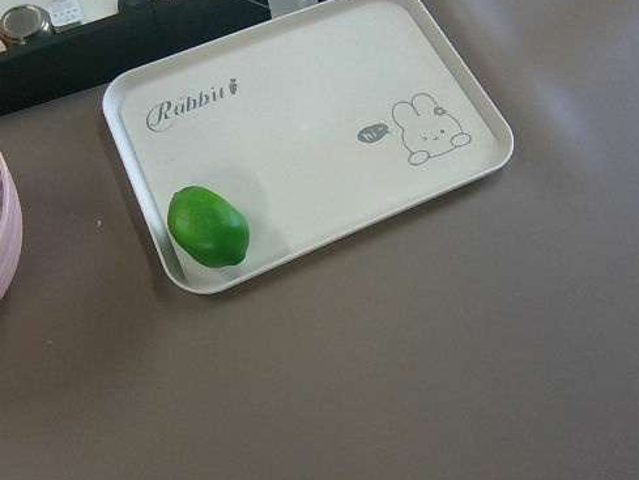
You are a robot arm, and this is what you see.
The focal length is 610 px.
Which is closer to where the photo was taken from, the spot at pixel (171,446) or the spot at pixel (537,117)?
the spot at pixel (171,446)
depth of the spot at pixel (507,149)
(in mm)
roughly 512 mm
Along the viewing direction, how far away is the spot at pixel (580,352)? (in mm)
roughly 450 mm
